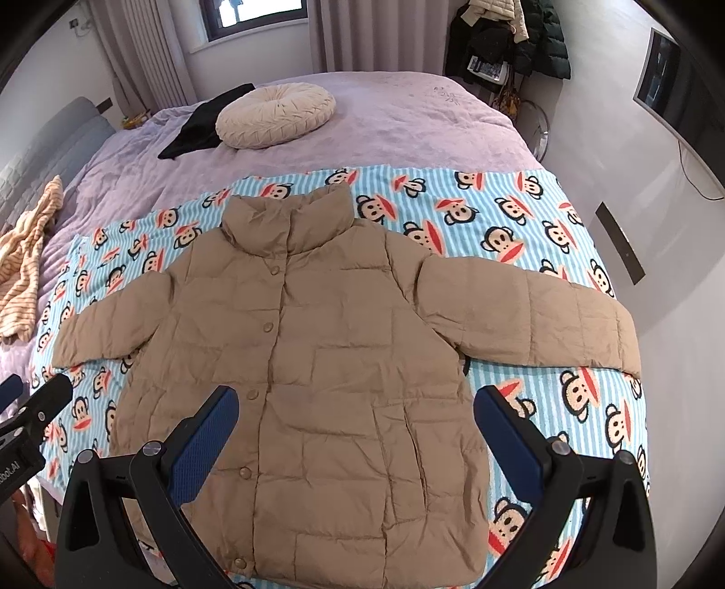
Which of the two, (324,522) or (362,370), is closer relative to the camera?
(324,522)

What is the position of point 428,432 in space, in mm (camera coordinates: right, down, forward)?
(86, 143, 299)

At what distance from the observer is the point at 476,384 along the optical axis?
0.347 m

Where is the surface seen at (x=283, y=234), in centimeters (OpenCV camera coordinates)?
(-11.8, -12.4, 43.6)

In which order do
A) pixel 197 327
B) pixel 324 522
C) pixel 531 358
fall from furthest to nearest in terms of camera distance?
pixel 197 327 → pixel 531 358 → pixel 324 522

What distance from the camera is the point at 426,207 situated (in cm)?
49.8

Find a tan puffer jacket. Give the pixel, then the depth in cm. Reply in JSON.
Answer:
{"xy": [326, 353], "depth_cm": 36.1}

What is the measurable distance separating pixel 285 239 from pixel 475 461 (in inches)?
16.62

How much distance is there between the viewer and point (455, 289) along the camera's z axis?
0.387m

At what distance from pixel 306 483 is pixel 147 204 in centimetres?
82.5

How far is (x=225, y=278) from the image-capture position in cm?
43.3

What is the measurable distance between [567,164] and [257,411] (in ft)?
5.867

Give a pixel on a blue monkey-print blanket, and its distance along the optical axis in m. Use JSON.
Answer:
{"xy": [520, 217], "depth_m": 0.454}

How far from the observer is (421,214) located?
487 millimetres

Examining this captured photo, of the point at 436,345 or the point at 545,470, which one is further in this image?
the point at 436,345

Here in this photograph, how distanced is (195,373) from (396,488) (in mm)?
311

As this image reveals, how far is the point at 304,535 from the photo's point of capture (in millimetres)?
235

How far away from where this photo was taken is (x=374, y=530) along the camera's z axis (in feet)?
0.785

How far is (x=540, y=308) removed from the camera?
353 millimetres
